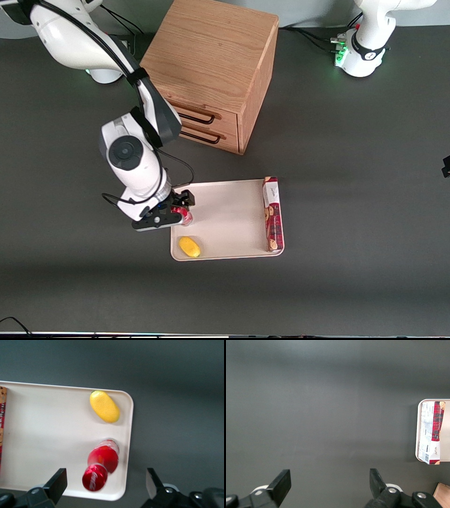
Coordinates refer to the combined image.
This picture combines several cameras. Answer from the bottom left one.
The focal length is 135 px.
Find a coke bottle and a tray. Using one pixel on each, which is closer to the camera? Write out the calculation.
Coke bottle: pixel (100, 464), depth ≈ 17.3 cm
Tray: pixel (52, 445), depth ≈ 34.1 cm
Depths: 17.3 < 34.1
Closer to the camera: coke bottle
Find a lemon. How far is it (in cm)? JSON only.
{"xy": [104, 406], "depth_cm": 29.8}
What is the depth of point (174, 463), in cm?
33.6
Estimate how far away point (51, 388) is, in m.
0.339
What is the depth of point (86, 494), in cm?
34.0
